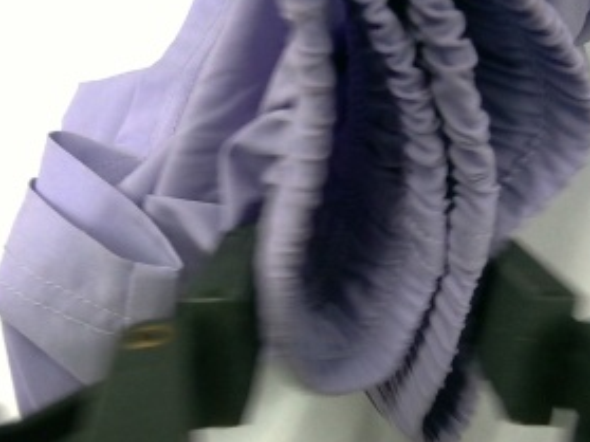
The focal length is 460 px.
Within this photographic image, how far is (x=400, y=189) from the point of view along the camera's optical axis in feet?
0.27

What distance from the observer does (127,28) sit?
0.24 m

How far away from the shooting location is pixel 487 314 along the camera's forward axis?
0.08 m

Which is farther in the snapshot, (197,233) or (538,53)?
(197,233)

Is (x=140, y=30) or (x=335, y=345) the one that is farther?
(x=140, y=30)

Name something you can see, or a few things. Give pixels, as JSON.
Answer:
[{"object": "ruched band", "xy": [385, 182]}]

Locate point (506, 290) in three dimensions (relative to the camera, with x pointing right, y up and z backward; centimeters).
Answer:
(3.6, -1.2, -7.5)

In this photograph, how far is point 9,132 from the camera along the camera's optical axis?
220 mm

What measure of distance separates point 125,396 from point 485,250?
6.1cm

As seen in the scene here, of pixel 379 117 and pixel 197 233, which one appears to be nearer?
pixel 379 117

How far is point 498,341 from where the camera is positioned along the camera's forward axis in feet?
0.25

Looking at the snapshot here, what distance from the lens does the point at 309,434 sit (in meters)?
0.13

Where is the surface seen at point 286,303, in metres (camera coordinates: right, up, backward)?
(-0.001, -0.015, -0.083)

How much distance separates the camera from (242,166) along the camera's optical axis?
0.377ft

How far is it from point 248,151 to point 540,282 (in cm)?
7.2

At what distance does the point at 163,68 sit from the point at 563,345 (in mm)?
174

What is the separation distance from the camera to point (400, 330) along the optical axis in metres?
0.09

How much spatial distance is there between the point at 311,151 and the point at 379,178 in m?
0.02
